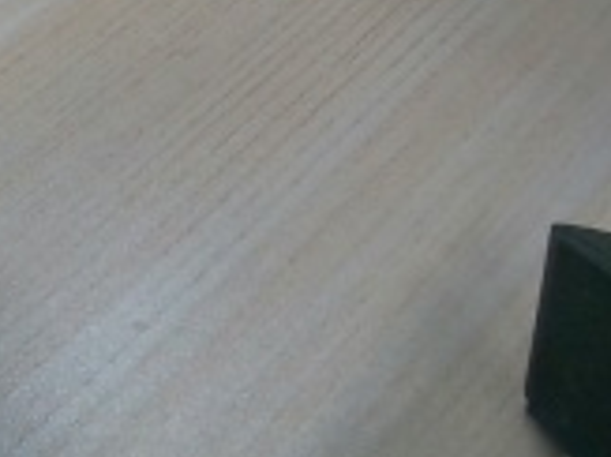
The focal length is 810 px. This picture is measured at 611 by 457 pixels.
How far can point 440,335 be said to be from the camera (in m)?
0.11

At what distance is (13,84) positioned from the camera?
120 mm

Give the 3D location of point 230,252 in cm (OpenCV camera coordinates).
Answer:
(-1.1, 0.3, 11.2)

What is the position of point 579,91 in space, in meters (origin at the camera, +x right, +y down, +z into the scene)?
(0.042, -0.022, 0.137)

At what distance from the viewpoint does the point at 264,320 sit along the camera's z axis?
0.11 metres

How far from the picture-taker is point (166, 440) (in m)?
0.10

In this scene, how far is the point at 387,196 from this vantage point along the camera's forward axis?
0.12 m

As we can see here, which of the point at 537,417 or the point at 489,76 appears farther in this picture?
the point at 489,76

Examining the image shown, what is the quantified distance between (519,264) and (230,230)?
4.0 cm

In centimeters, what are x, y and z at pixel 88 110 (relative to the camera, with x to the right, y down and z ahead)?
(-3.3, -1.8, 12.0)

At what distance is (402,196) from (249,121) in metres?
0.03

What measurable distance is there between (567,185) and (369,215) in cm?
3.0

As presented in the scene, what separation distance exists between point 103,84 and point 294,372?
5.3 cm

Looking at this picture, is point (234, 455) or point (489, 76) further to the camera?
point (489, 76)

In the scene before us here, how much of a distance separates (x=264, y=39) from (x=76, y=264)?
0.162 feet

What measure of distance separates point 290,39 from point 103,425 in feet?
0.23

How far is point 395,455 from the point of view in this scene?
10.3 centimetres

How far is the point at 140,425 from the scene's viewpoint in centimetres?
9.9

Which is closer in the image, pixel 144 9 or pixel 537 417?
pixel 537 417

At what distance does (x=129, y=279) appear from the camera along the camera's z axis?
0.11 metres

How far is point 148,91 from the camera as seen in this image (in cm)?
12.3
